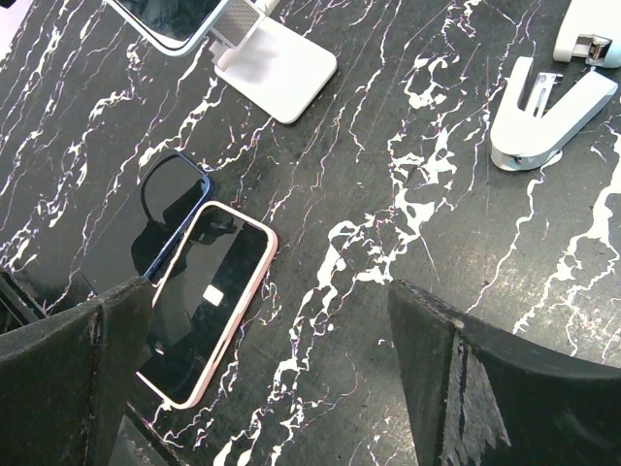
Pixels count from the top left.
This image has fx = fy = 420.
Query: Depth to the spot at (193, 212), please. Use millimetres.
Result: Its depth is about 349 millimetres.
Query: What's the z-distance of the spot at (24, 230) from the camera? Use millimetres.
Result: Looks like 446 millimetres.
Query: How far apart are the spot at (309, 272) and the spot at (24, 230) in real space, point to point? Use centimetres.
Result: Straight line: 34.7 centimetres.
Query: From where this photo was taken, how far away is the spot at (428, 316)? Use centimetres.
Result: About 10.9 centimetres.
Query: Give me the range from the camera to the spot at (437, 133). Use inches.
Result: Roughly 11.4 inches from the viewpoint.
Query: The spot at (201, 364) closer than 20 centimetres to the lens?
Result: No.
